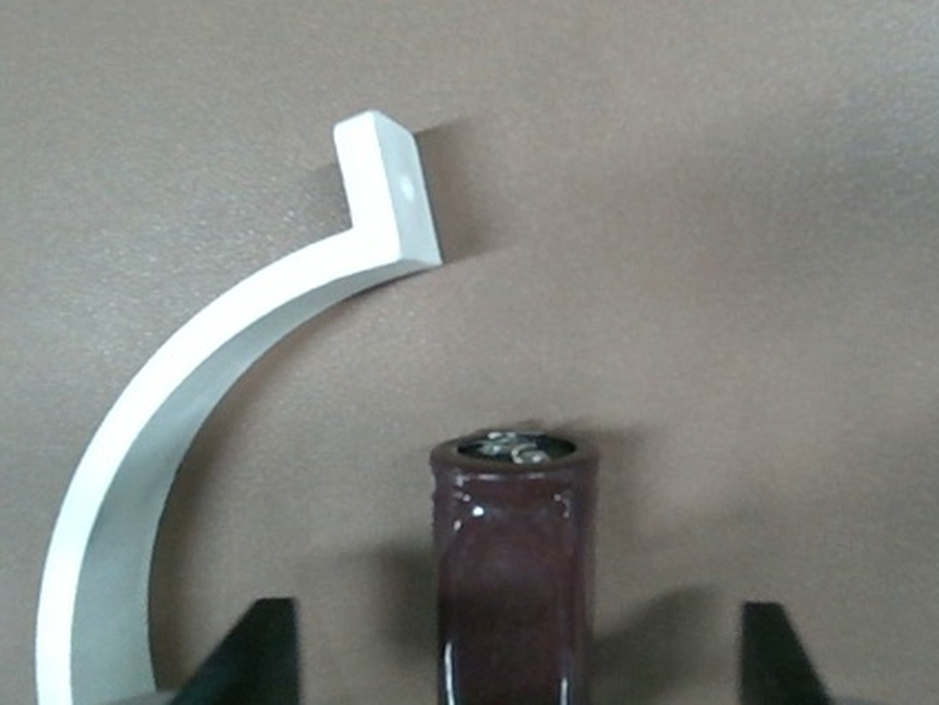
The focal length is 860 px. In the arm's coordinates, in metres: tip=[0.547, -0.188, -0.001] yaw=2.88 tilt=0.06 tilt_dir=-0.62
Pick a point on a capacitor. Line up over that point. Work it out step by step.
Capacitor: pixel (514, 617)
Where the gripper would land: (517, 657)
Gap right in the picture: about 0.002 m
Gap up in the picture: about 0.016 m
Picture right, in the arm's axes = (cos(yaw), sin(yaw)) = (cos(2.88), sin(2.88)) = (-0.966, 0.259)
Picture up, in the arm's axes = (-sin(yaw), cos(yaw)) = (-0.259, -0.966)
Move = gap right * picture right + gap up * picture up = 0.002 * (-0.966, 0.259) + 0.016 * (-0.259, -0.966) = (-0.006, -0.015) m
Goal = tip + move = (0.547, -0.188) + (-0.006, -0.015) = (0.541, -0.203) m
Distance to move = sqrt((-0.006)^2 + (-0.015)^2) = 0.016 m
Already lined up (within 0.02 m)? 0.016 < 0.02, so yes
